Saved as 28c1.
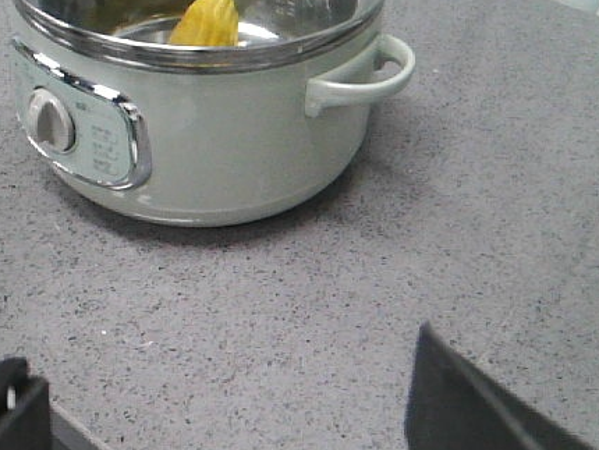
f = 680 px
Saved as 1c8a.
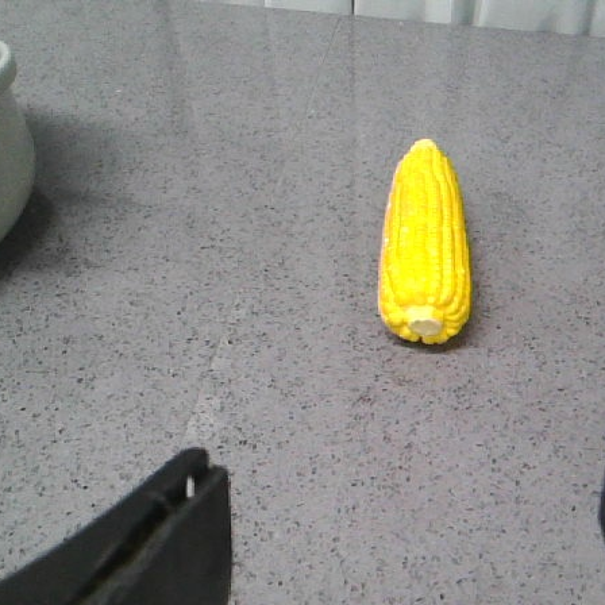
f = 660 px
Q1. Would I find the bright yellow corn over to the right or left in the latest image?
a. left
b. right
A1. b. right

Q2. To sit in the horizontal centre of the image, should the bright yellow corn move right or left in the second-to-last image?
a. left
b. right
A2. b. right

